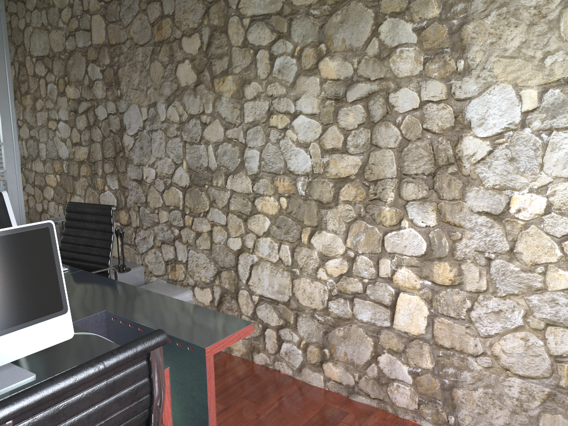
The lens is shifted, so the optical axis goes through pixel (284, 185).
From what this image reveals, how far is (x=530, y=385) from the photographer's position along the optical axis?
214 cm

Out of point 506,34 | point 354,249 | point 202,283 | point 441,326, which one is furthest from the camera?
point 202,283

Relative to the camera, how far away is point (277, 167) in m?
2.83

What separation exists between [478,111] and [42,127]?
3782mm

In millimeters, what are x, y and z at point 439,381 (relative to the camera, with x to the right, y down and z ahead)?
(754, 952, 2389)

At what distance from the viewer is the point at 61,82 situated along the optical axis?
13.5ft

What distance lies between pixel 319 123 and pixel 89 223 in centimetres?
166

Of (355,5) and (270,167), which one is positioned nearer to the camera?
(355,5)

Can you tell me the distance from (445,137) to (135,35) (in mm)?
2319

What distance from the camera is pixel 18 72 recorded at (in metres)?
4.57

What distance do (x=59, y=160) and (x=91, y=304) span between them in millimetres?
2489

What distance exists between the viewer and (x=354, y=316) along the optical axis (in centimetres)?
265

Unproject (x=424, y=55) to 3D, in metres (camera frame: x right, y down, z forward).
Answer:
(0.64, -0.59, 2.23)

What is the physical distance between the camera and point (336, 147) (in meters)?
2.58

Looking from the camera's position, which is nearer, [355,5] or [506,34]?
[506,34]

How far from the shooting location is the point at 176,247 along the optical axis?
347cm

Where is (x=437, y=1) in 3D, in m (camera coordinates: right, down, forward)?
(0.68, -0.81, 2.17)

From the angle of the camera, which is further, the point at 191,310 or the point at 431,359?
the point at 431,359

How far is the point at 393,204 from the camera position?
7.93 feet

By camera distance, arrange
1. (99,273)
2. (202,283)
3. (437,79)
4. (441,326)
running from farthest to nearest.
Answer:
1. (202,283)
2. (99,273)
3. (441,326)
4. (437,79)

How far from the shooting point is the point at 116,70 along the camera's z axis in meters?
3.65

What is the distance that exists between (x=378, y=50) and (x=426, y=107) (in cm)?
37

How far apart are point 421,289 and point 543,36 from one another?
123 centimetres
